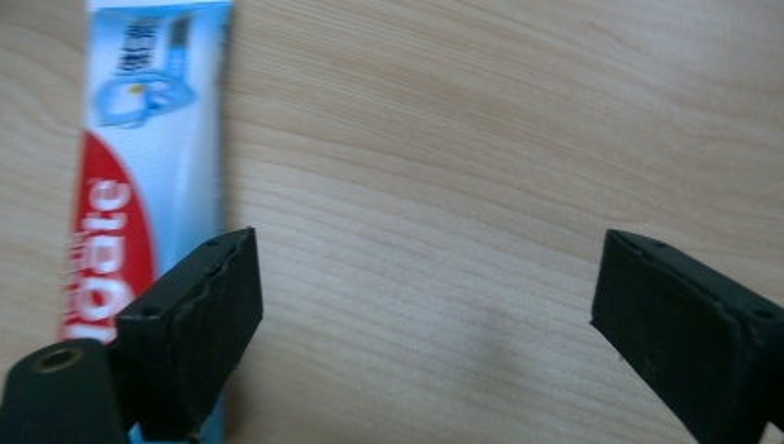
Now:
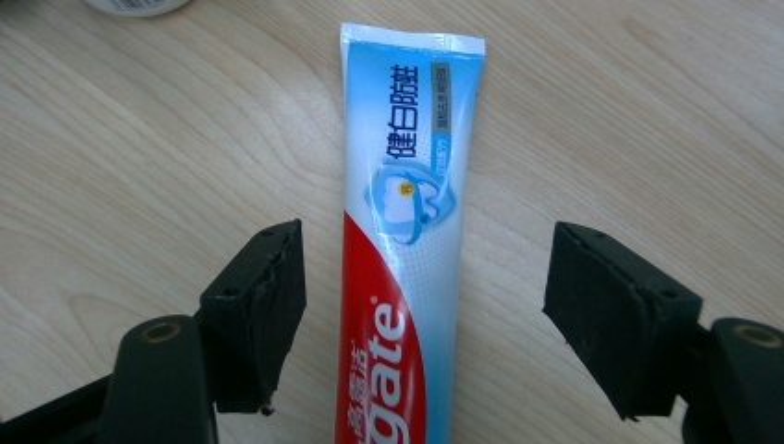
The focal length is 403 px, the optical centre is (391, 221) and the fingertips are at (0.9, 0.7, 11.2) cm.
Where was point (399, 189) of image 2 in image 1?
[128, 90]
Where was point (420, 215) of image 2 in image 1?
[149, 104]
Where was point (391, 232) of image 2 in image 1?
[113, 122]
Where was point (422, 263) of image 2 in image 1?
[148, 141]
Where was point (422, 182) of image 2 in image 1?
[153, 81]
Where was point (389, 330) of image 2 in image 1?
[107, 202]
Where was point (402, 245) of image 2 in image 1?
[124, 129]
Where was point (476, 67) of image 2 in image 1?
[222, 9]
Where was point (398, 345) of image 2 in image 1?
[118, 212]
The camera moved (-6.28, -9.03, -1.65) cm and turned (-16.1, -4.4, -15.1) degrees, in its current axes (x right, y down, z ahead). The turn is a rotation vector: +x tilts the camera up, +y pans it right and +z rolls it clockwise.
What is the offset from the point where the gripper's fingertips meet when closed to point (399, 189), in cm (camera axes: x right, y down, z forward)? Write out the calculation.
Match in image 1: (128, 90)
Lens distortion: small
Corrected for the turn = (128, 90) rotated by (16.1, 4.4, 15.1) degrees = (193, -114)
Disparity in y = -114 - 189 = -303 px
Pixels from centre = -114 - 221 = -335 px
Depth = (focal length · move down - pixels from centre · move ahead) / disparity = (403 · (-9.03) - (-335) · (-1.65)) / (-303) = (-3639.09 - 552.75) / (-303) = -4191.84 / (-303) = 13.8 cm
Right of the camera = (x - centre x) · depth / focal length = (399 - 391) · 13.8 / 403 = 0.3 cm
Down from the camera = (y - centre y) · depth / focal length = (189 - 221) · 13.8 / 403 = -1.1 cm
From the fingertips = (right, down, depth) - fingertips = (0.3, -1.1, 13.8) - (0.9, 0.7, 11.2) = (-0.6, -1.8, 2.6) cm
Is that point where the fingertips would close? no
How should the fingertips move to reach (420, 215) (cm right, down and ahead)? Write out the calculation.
Match in image 1: (149, 104)
Lens distortion: small
Corrected for the turn = (149, 104) rotated by (16.1, 4.4, 15.1) degrees = (214, -90)
Disparity in y = -90 - 215 = -305 px
Pixels from centre = -90 - 221 = -311 px
Depth = (focal length · move down - pixels from centre · move ahead) / disparity = (403 · (-9.03) - (-311) · (-1.65)) / (-305) = (-3639.09 - 513.15) / (-305) = -4152.24 / (-305) = 13.6 cm
Right of the camera = (x - centre x) · depth / focal length = (420 - 391) · 13.6 / 403 = 1.0 cm
Down from the camera = (y - centre y) · depth / focal length = (215 - 221) · 13.6 / 403 = -0.2 cm
From the fingertips = (right, down, depth) - fingertips = (1.0, -0.2, 13.6) - (0.9, 0.7, 11.2) = (0.1, -0.9, 2.4) cm
Is that point where the fingertips would close? no
